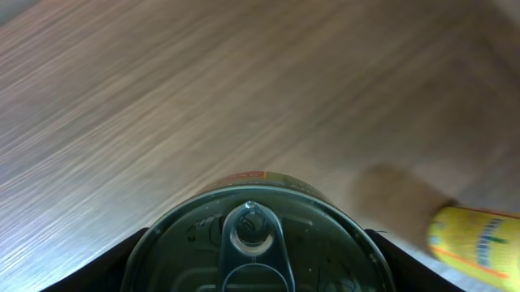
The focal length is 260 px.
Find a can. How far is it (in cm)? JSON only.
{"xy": [474, 234], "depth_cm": 19.7}
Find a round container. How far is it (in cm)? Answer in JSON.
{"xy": [255, 236], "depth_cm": 8.0}
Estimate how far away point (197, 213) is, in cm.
8.0
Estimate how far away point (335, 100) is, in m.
0.250
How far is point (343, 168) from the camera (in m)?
0.244
